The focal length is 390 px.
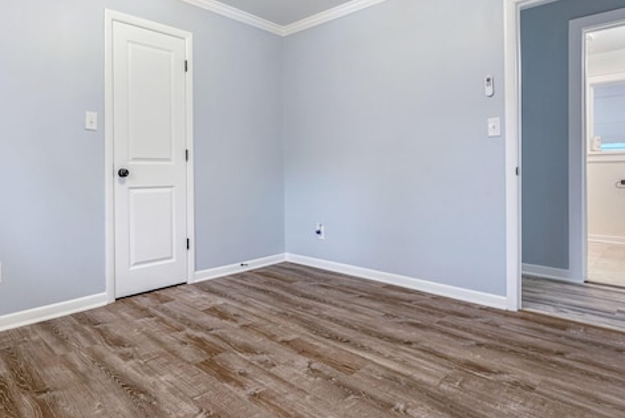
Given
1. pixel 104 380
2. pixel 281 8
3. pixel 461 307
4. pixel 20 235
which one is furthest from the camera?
pixel 281 8

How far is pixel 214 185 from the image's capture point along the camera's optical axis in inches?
138

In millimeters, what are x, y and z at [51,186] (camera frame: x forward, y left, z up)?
(2428, 1738, 150)

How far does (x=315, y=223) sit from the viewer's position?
3972mm

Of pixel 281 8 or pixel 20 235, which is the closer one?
pixel 20 235

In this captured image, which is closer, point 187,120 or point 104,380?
point 104,380

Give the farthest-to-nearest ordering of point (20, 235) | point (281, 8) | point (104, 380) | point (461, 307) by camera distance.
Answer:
point (281, 8)
point (461, 307)
point (20, 235)
point (104, 380)

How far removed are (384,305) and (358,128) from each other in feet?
5.22

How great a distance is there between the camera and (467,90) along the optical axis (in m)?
2.93

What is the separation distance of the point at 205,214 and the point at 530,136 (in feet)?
10.2

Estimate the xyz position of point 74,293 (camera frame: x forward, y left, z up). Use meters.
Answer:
(2.60, 1.65, -0.59)

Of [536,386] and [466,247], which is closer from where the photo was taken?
[536,386]

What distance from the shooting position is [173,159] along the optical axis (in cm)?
316

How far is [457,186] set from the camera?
9.97 ft

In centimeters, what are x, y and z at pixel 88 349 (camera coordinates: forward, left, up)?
(205, 122, -76)

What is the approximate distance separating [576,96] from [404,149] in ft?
5.37

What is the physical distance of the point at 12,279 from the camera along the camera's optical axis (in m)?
2.29

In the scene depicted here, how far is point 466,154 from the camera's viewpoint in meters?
2.98

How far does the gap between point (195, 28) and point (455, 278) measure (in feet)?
9.74

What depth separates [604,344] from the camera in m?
2.34

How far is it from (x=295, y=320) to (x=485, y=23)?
2446mm

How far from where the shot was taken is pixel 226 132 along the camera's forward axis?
358cm

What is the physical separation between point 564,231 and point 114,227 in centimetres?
381
